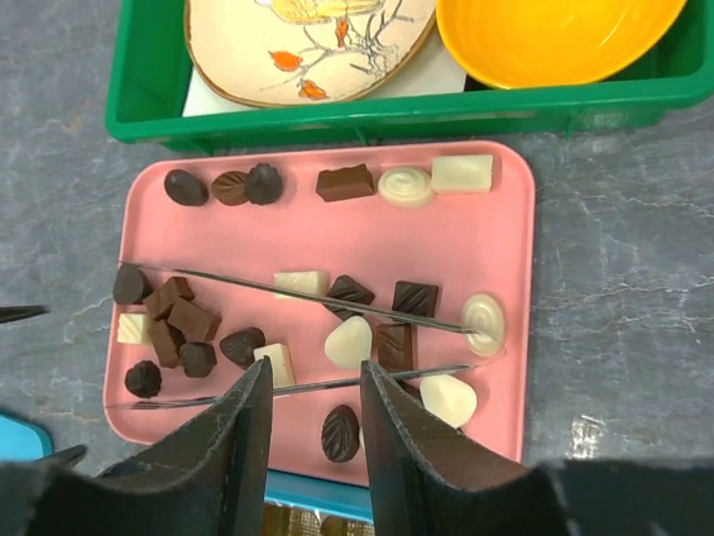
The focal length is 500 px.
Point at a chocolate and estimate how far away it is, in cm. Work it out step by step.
Position in the image: (345, 183)
Endpoints: (317, 188), (373, 178)
Size in the image = sqrt((373 - 317)^2 + (188 - 178)^2) = 57 px
Physical size: about 3.8 cm
Depth = focal length * physical size / size in the image = 500 * 3.8 / 57 = 33.3 cm
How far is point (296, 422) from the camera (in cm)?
33.8
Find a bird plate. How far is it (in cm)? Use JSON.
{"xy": [267, 53], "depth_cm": 35.6}
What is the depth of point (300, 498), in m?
0.282
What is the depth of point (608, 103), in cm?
23.8
